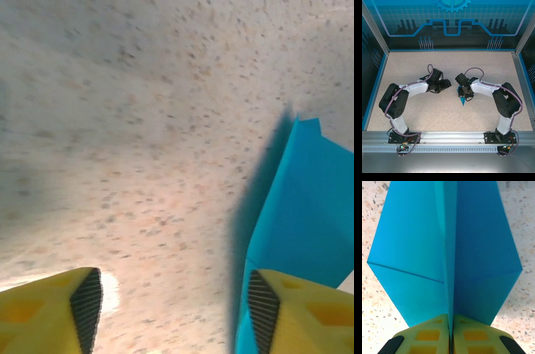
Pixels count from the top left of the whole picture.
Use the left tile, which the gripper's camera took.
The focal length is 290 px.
Prompt: Which way is the paper plane at pixel (x=317, y=207), left or right of the gripper jaws?
Response: right

Prompt: Depth reading at the paper plane at pixel (x=317, y=207)?
Response: approximately 6.8in

